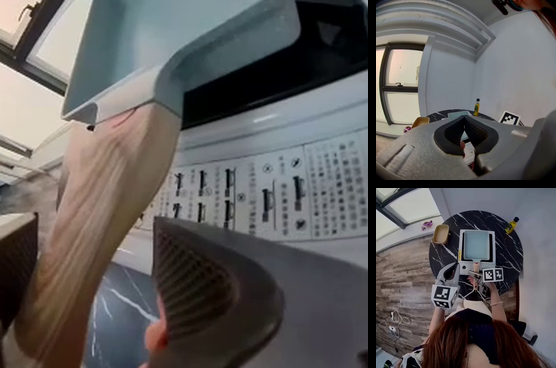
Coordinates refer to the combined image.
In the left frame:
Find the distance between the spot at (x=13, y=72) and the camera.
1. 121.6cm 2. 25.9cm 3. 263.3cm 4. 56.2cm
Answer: 1.
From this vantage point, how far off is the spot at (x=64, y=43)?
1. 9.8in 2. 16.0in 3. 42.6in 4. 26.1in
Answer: 3.
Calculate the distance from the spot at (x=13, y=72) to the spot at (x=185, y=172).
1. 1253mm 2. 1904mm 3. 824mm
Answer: 2.
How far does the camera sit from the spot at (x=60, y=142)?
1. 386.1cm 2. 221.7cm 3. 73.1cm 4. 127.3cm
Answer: 2.
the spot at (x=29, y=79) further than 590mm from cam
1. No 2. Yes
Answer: 2.
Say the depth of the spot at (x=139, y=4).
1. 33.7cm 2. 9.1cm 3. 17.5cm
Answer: 3.
